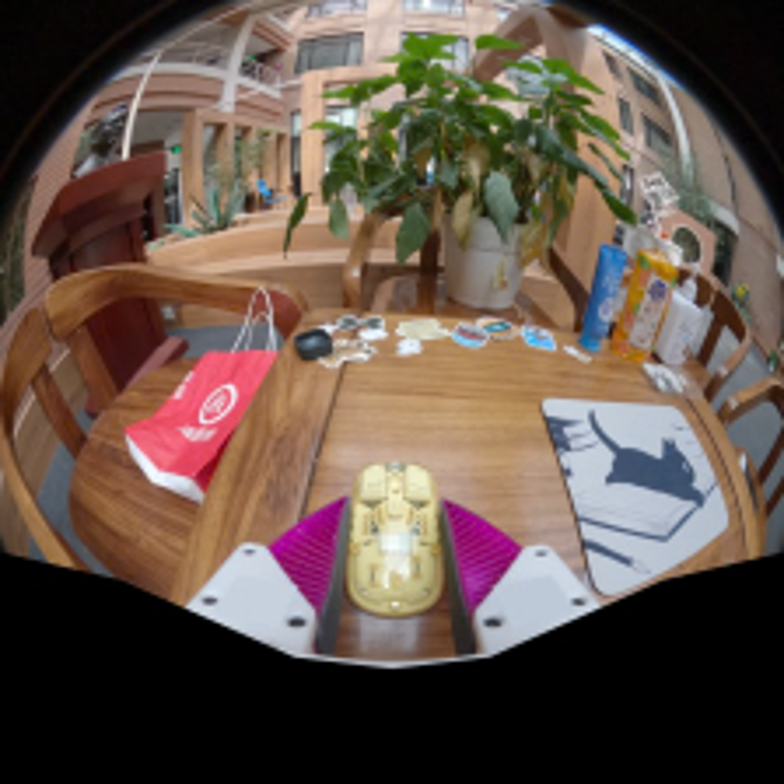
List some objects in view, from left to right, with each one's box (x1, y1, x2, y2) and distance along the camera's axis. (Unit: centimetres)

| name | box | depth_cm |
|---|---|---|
| red paper bag | [126, 350, 276, 500] | 37.5 |
| black earbud case | [294, 329, 332, 360] | 33.0 |
| sticker | [318, 340, 374, 368] | 34.6 |
| sticker | [396, 318, 452, 340] | 39.9 |
| sticker | [396, 340, 424, 357] | 35.9 |
| sticker | [452, 322, 490, 350] | 38.9 |
| sticker | [476, 315, 518, 340] | 40.2 |
| sticker | [522, 326, 556, 350] | 39.5 |
| blue can | [578, 245, 626, 354] | 30.1 |

